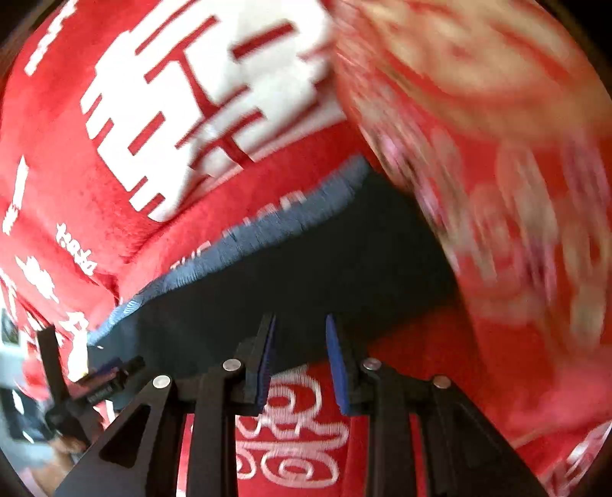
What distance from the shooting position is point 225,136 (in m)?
0.248

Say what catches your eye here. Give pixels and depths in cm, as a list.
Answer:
- pants [344, 268]: 18.8 cm

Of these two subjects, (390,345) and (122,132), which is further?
(122,132)

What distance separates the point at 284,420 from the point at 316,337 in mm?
83

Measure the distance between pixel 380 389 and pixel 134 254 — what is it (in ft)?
1.614

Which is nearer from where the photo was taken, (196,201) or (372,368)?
(372,368)

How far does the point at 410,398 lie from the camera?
2.43 inches

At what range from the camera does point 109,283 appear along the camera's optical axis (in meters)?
0.438

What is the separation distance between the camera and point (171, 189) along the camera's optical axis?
0.282 m

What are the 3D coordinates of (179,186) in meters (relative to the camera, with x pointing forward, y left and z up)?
(0.283, 0.167, 0.099)

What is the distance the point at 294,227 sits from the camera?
0.226m

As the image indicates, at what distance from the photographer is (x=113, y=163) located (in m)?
0.230

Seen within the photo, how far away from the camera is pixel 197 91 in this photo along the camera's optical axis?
193mm

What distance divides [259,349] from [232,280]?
16.2 centimetres

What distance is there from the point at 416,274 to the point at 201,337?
0.732 ft

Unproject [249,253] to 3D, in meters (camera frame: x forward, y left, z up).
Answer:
(0.241, 0.053, 0.006)

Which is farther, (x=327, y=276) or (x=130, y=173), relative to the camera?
(x=130, y=173)

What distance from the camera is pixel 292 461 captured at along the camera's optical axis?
0.152 meters
